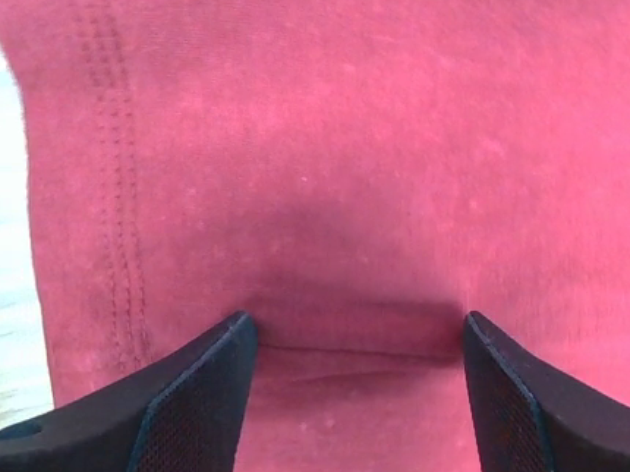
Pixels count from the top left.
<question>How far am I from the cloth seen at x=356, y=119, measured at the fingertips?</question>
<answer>2.1 inches</answer>
